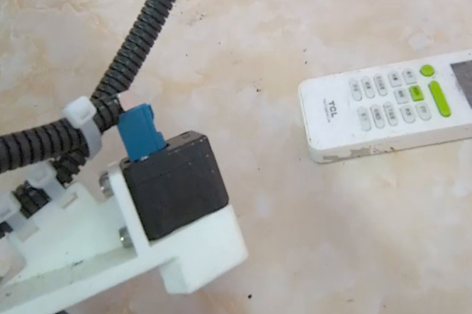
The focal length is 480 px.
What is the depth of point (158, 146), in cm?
15.5
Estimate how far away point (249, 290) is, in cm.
25.2
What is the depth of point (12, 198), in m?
0.146
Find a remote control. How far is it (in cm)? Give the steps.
Position in the image: (460, 94)
Edges: (412, 60), (427, 144)
Span in pixels = √((427 − 412)² + (144 − 60)²) = 85 px
Real span ≈ 5.5 cm
Distance from the camera = focal length × real span ÷ span in pixels = 480 × 5.5 ÷ 85 = 31.1 cm
